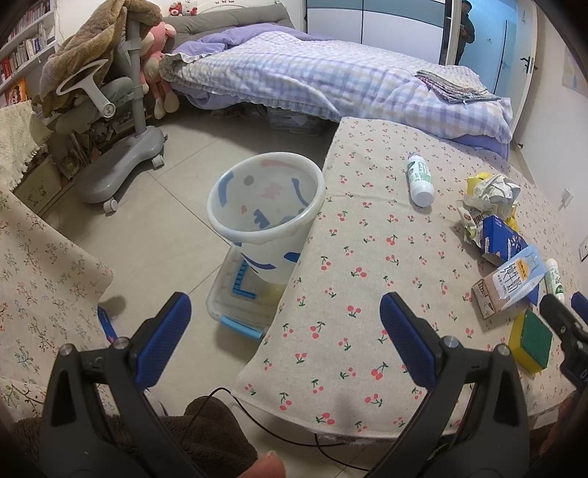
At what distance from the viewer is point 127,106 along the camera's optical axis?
1.13m

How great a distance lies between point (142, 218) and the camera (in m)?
0.74

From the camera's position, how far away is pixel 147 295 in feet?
1.81

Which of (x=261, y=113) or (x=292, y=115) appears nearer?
(x=292, y=115)

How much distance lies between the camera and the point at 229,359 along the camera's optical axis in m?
0.46

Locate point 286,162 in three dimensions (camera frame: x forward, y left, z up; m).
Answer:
(0.390, -0.002, 0.123)

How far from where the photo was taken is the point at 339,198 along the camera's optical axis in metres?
0.32

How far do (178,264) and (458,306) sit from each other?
2.204ft

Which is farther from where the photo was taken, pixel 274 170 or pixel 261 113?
pixel 261 113

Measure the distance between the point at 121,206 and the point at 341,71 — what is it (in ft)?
3.25

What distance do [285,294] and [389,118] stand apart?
0.53 m

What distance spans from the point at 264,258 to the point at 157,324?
272mm

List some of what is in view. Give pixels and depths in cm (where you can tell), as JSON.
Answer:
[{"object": "white patterned bin", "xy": [266, 217], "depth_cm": 49.7}, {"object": "grey chair", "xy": [117, 146], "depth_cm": 94.0}, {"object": "clear plastic box", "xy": [239, 305]}, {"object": "bed", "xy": [330, 81], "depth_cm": 58.1}]

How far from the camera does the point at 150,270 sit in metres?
0.60

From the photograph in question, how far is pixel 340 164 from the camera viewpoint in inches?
14.80

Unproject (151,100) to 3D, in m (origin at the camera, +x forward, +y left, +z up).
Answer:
(1.165, 0.928, 0.907)

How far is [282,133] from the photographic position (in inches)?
41.66

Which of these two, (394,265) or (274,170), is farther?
(274,170)
